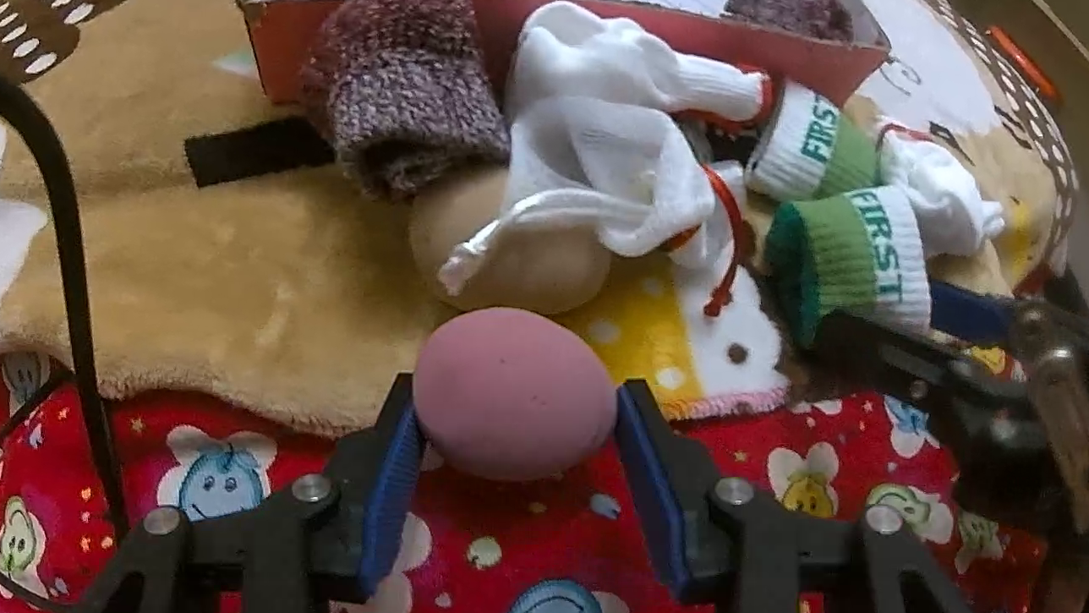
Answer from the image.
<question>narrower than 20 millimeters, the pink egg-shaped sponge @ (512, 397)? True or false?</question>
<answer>false</answer>
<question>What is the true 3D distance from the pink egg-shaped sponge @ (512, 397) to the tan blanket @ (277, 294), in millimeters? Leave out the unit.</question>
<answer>81</answer>
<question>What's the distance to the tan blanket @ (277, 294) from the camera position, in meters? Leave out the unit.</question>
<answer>0.138</answer>
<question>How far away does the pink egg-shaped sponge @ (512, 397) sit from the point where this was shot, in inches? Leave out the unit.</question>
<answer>3.9</answer>
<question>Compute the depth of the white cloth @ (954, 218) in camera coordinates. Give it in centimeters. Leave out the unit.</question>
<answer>13.6</answer>
